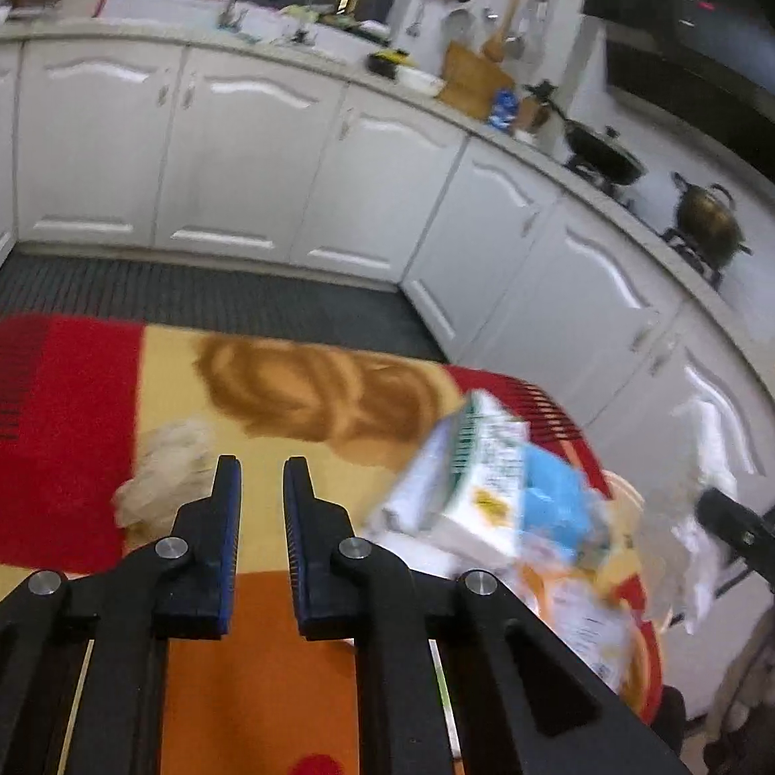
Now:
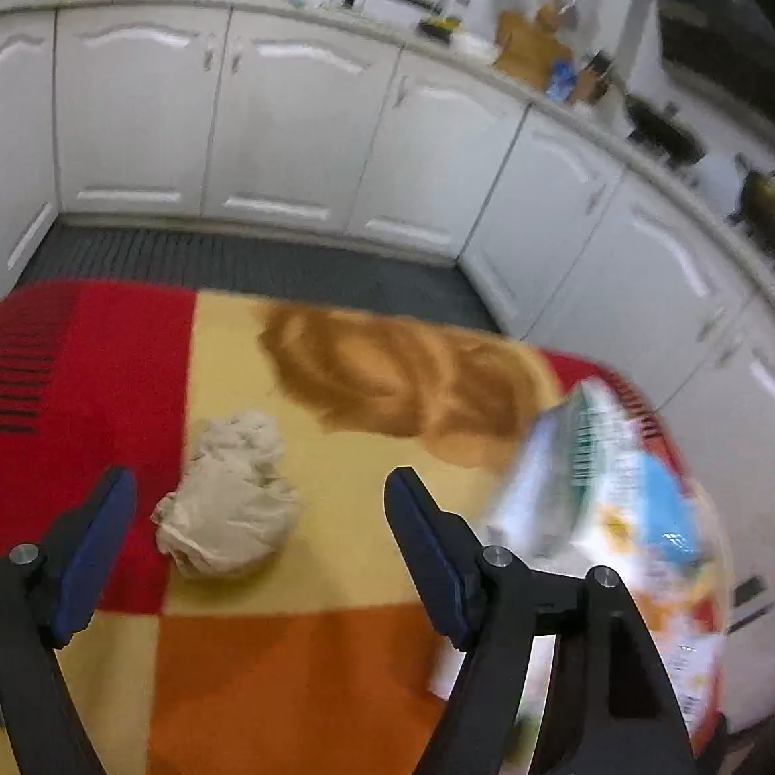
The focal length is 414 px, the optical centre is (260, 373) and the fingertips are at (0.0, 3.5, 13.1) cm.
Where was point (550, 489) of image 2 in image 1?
[437, 478]
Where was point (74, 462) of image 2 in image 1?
[47, 462]
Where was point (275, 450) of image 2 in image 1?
[206, 452]
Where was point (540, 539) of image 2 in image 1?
[425, 517]
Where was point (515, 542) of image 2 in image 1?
[405, 523]
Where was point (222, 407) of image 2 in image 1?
[164, 419]
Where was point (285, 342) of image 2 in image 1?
[216, 368]
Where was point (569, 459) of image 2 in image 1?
[452, 453]
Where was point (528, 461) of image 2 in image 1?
[422, 458]
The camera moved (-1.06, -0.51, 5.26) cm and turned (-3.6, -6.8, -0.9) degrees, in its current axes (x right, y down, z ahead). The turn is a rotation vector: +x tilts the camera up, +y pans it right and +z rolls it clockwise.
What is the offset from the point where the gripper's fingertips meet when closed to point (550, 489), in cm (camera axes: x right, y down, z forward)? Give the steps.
Same point in image 1: (437, 478)
Lens distortion: too large to triangulate
Depth by eye: about 15.7 cm
Right of the camera: about 14.0 cm
Down from the camera: about 5.5 cm
Offset = (right, down, depth) - fingertips = (14.0, 5.5, 15.7) - (0.0, 3.5, 13.1) = (14.0, 2.0, 2.6) cm
Between the fingers? no
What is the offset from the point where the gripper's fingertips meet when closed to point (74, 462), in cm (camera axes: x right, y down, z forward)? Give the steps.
Same point in image 1: (47, 462)
Lens distortion: too large to triangulate
Depth by eye: about 16.3 cm
Right of the camera: about -8.0 cm
Down from the camera: about 3.8 cm
Offset = (right, down, depth) - fingertips = (-8.0, 3.8, 16.3) - (0.0, 3.5, 13.1) = (-8.0, 0.3, 3.2) cm
Between the fingers? no
